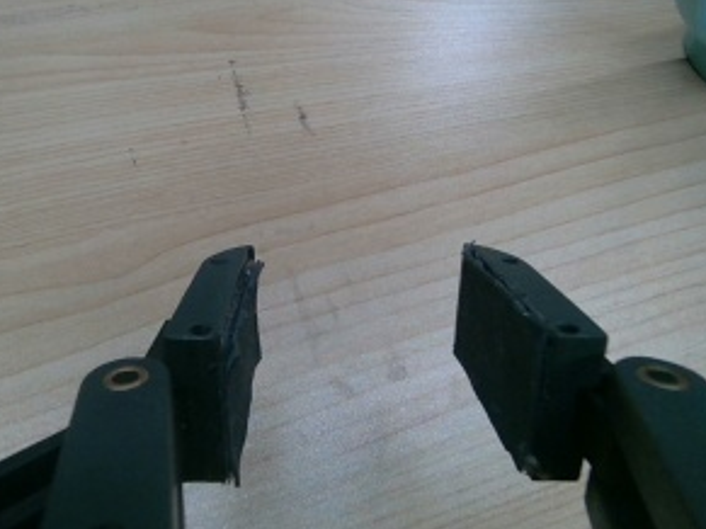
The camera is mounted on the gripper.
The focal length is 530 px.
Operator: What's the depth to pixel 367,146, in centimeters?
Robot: About 19.2 cm.
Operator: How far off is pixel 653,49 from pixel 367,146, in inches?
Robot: Approximately 5.5 in.
